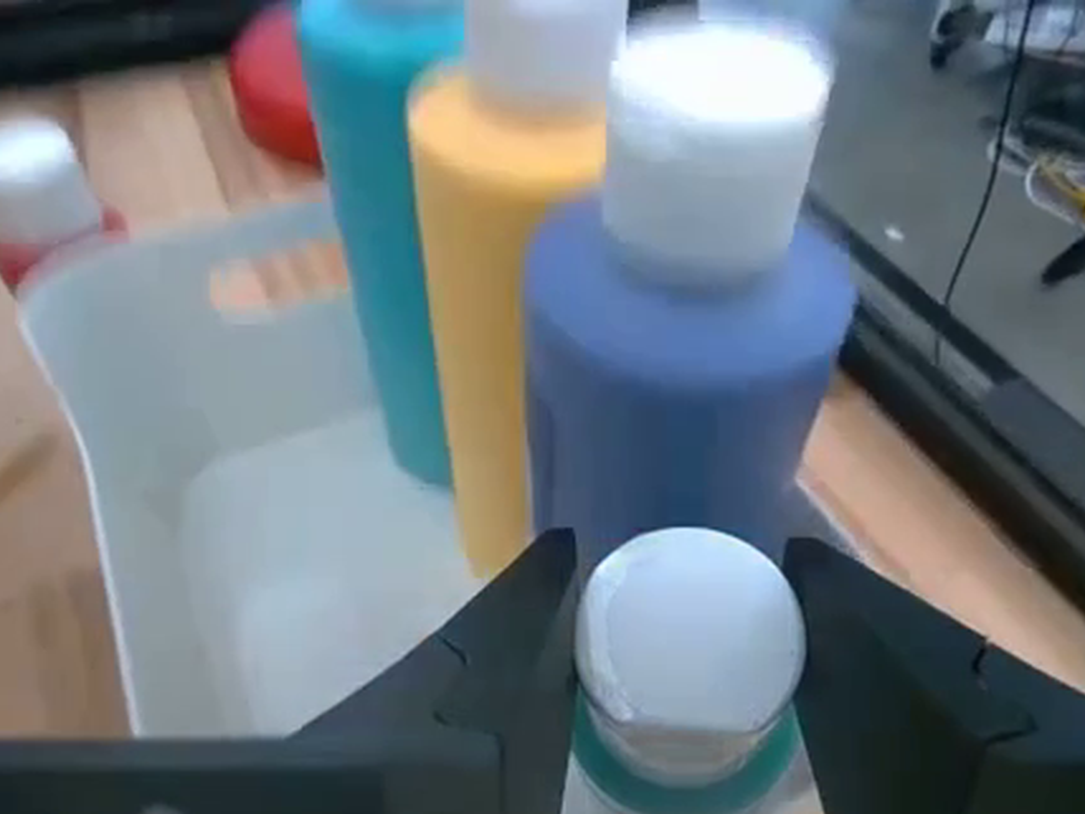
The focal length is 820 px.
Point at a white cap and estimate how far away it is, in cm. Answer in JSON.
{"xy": [718, 79], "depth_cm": 9.8}
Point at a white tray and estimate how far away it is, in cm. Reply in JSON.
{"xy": [285, 569], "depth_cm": 24.0}
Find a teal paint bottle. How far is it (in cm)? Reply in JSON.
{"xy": [376, 64], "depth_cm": 16.0}
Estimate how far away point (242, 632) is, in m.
0.227
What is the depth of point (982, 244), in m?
1.845
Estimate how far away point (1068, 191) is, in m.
1.961
